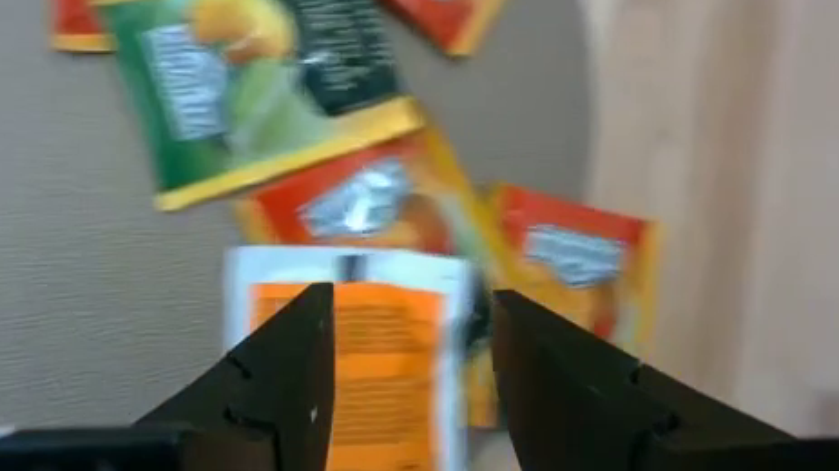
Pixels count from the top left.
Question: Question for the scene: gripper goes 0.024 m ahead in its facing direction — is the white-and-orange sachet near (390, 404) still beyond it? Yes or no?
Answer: yes

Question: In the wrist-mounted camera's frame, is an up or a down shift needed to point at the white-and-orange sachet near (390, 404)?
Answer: down

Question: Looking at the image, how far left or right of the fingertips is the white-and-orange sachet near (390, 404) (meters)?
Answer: left: 0.004 m

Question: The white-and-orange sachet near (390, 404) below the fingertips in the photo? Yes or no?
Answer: yes

